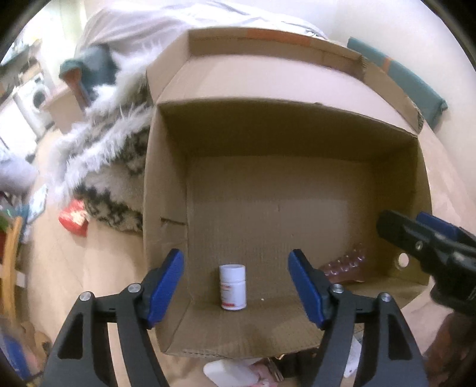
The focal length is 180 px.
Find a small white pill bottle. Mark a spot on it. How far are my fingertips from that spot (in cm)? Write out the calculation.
Where the fingertips would meet: pixel (235, 250), depth ≈ 13.1 cm
Small white pill bottle: pixel (233, 287), depth ≈ 17.0 cm
Ahead = object depth - fingertip depth = 17.0 - 13.1 = 3.9 cm
Right of the fingertips ≈ -0.2 cm
Down from the fingertips ≈ 5.1 cm
Total distance = √(ahead² + right² + down²) = √(3.9² + (-0.2)² + 5.1²) = 6.4 cm
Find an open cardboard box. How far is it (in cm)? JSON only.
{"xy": [297, 133], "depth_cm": 16.0}
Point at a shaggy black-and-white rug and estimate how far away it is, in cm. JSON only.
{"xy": [119, 178], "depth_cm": 17.2}
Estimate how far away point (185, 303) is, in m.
0.166
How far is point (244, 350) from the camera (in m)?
0.099
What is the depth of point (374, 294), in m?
0.146
